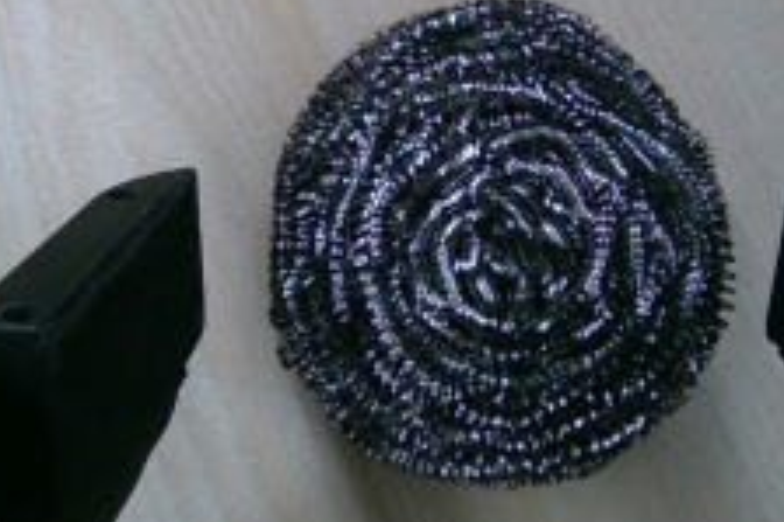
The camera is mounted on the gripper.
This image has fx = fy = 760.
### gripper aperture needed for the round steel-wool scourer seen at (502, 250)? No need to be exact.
The round steel-wool scourer seen at (502, 250): about 57 mm.

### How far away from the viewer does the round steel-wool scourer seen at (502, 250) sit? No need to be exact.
Roughly 90 mm from the viewpoint.

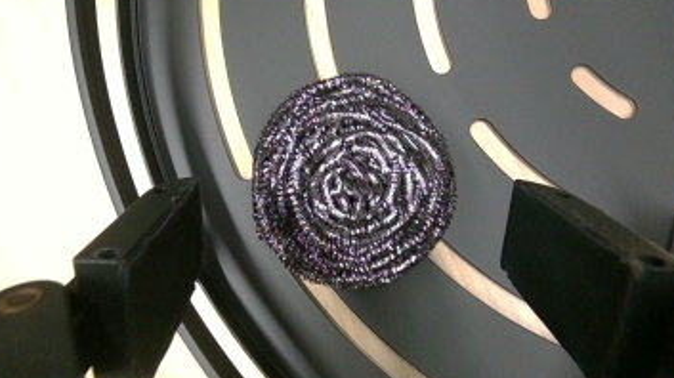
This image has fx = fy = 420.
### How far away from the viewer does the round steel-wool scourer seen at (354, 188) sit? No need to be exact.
Roughly 114 mm from the viewpoint.

